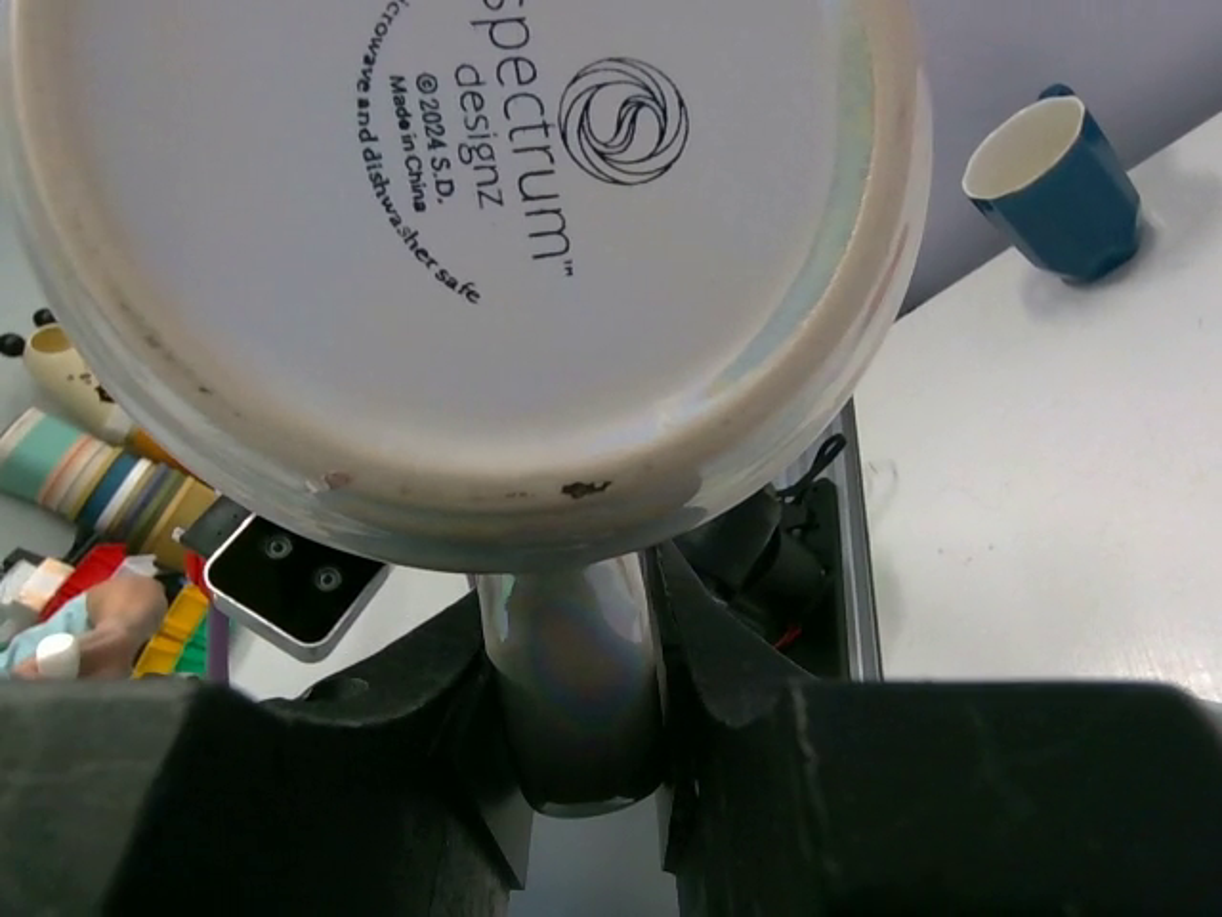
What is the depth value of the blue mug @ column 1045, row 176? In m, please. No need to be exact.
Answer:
Approximately 0.47 m.
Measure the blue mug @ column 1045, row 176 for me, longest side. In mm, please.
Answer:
Approximately 126 mm.
